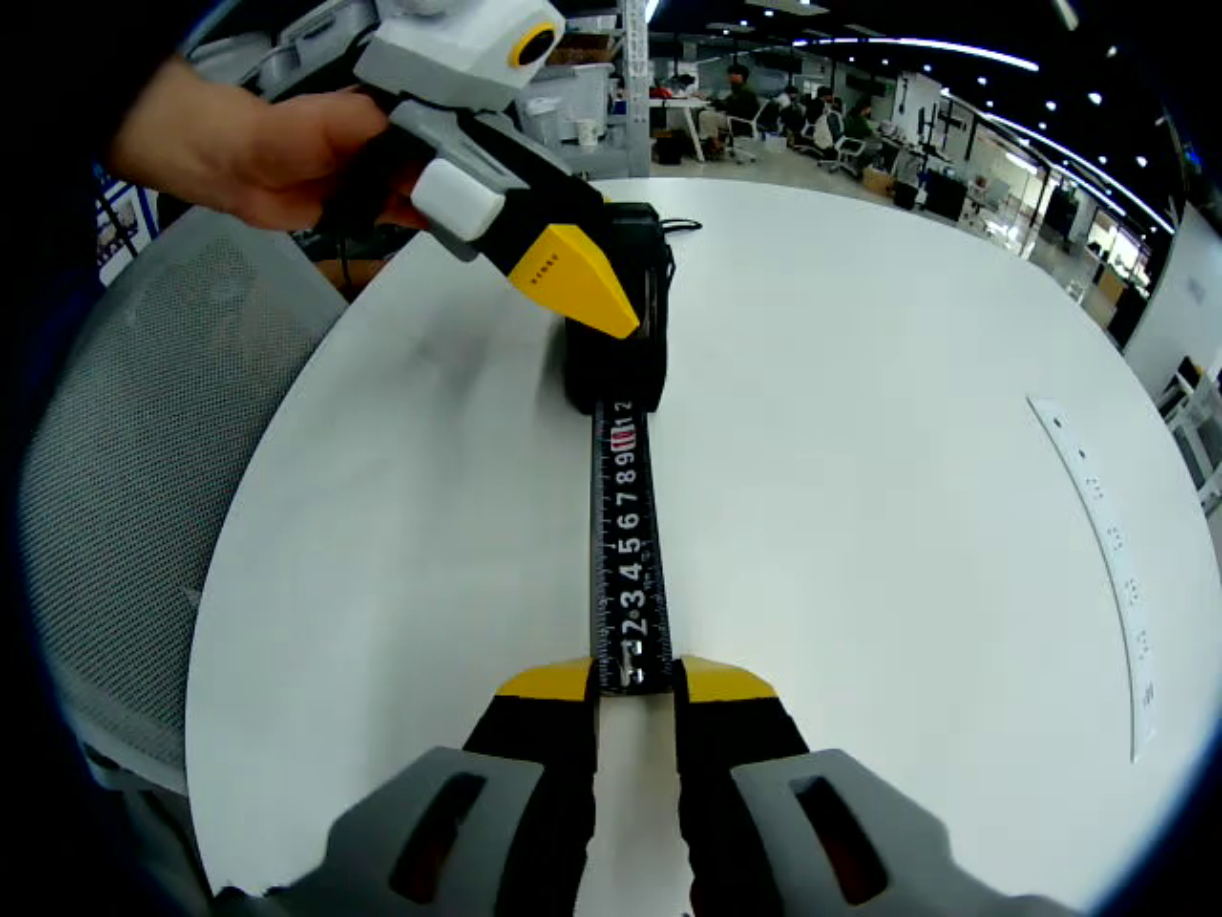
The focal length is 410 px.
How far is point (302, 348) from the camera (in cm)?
26.6
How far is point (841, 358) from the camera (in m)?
0.215
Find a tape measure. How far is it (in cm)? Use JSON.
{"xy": [631, 635], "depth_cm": 11.7}
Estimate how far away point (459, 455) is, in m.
0.182
